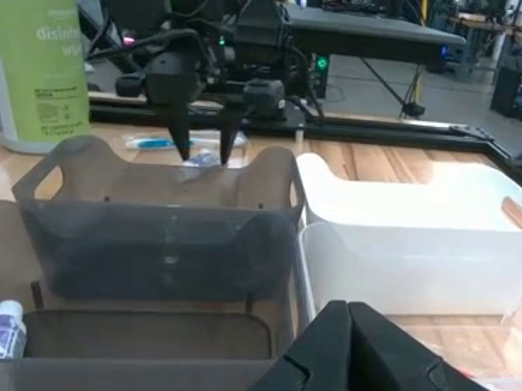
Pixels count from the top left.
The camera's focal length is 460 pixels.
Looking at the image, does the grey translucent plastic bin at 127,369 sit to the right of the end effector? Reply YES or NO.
NO.
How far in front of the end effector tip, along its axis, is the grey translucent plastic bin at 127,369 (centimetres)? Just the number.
5.9
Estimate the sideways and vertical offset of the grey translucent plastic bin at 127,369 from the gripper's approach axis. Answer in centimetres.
left: 8.5 / down: 5.8
